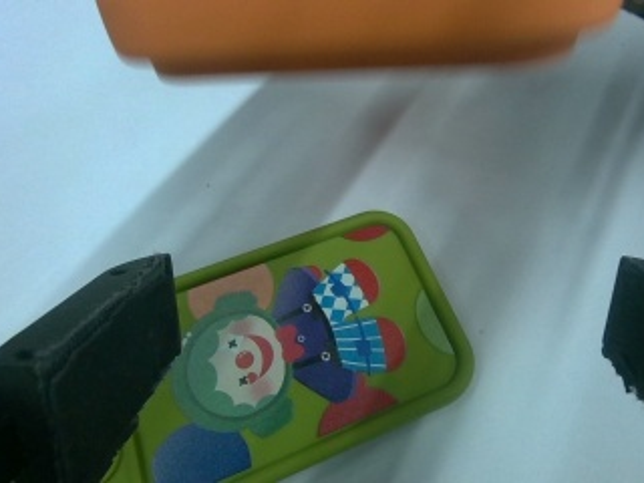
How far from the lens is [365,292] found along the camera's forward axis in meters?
0.157

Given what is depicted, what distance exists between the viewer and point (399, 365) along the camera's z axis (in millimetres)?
146

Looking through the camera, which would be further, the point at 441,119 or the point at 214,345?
the point at 441,119

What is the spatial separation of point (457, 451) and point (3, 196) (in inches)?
8.10

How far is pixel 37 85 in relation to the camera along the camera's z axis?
0.218 meters

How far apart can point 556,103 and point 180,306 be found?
199 millimetres

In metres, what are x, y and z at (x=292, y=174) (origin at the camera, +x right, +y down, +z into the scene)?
(-0.012, -0.030, 0.194)

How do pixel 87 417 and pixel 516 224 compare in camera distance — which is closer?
pixel 87 417

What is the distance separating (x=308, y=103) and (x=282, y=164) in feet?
0.122

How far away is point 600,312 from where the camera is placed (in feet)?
0.541

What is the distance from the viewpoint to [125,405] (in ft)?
0.237

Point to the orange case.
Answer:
(359,35)

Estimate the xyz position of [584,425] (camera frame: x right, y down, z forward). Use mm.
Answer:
(93, 65, 147)

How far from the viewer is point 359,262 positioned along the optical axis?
162 mm

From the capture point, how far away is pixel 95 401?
0.065 meters

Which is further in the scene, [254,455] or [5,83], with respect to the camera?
[5,83]

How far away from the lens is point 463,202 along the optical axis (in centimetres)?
18.7

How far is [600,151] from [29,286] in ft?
0.829
